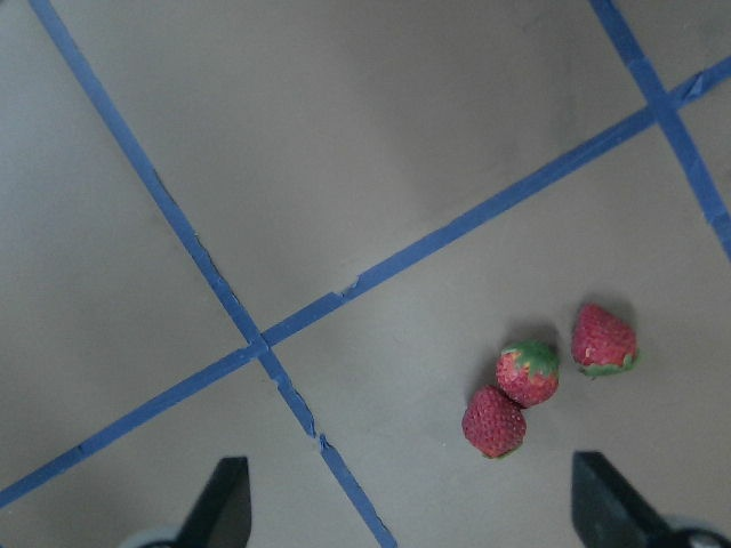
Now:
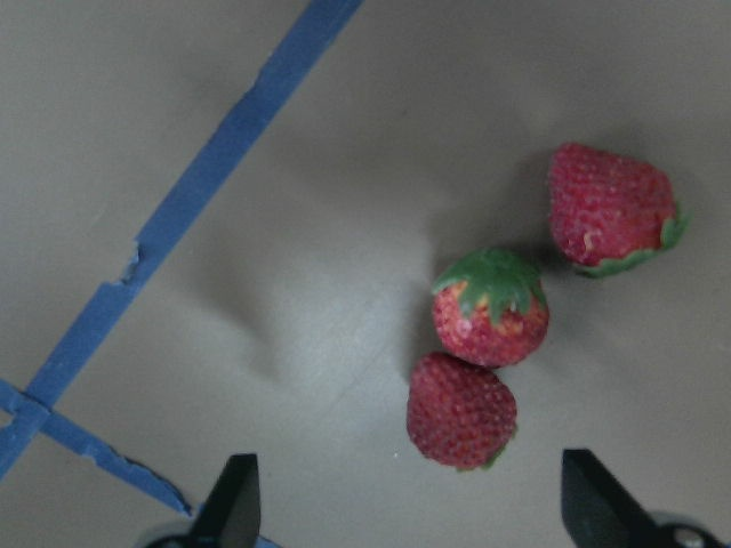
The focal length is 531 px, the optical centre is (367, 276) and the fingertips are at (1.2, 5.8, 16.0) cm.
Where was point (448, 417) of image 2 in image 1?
[489, 418]
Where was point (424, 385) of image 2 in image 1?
[482, 398]
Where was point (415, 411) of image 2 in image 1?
[471, 411]
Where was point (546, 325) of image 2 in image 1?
[555, 388]
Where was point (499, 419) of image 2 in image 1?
[515, 430]
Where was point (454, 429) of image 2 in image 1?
[490, 426]
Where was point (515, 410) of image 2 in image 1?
[524, 431]
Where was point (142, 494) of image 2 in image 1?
[292, 416]
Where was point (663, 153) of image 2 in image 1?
[639, 324]
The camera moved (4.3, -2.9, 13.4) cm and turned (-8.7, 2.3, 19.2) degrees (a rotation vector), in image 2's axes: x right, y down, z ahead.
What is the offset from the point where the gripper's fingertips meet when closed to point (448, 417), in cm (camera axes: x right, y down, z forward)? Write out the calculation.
In image 1: (489, 418)
Lens distortion: small
With the camera's turn undone = (489, 418) rotated by (8.7, -2.3, -19.2) degrees = (490, 292)
Parallax in y = 292 − 417 = -125 px
Pixels from centre = 292 − 276 = 16 px
Depth = (focal length × move down − pixels from centre × move ahead) ÷ parallax = (531 × (-2.9) − 16 × 13.4) ÷ (-125) = (-1539.9 − 214.4) ÷ (-125) = -1754.3 ÷ (-125) = 14.0 cm
Right of the camera = (x − centre x) × depth ÷ focal length = (448 − 367) × 14.0 ÷ 531 = 2.1 cm
Down from the camera = (y − centre y) × depth ÷ focal length = (417 − 276) × 14.0 ÷ 531 = 3.7 cm
Offset = (right, down, depth) − fingertips = (2.1, 3.7, 14.0) − (1.2, 5.8, 16.0) = (0.9, -2.1, -2.0) cm
Would the fingertips close on that exact spot? no
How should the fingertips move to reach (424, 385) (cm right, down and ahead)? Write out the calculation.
In image 1: (482, 398)
Lens distortion: small
With the camera's turn undone = (482, 398) rotated by (8.7, -2.3, -19.2) degrees = (478, 277)
Parallax in y = 277 − 385 = -108 px
Pixels from centre = 277 − 276 = 1 px
Depth = (focal length × move down − pixels from centre × move ahead) ÷ parallax = (531 × (-2.9) − 1 × 13.4) ÷ (-108) = (-1539.9 − 13.4) ÷ (-108) = -1553.3 ÷ (-108) = 14.4 cm
Right of the camera = (x − centre x) × depth ÷ focal length = (424 − 367) × 14.4 ÷ 531 = 1.5 cm
Down from the camera = (y − centre y) × depth ÷ focal length = (385 − 276) × 14.4 ÷ 531 = 3.0 cm
Offset = (right, down, depth) − fingertips = (1.5, 3.0, 14.4) − (1.2, 5.8, 16.0) = (0.3, -2.8, -1.6) cm
Would the fingertips close on that exact spot? no
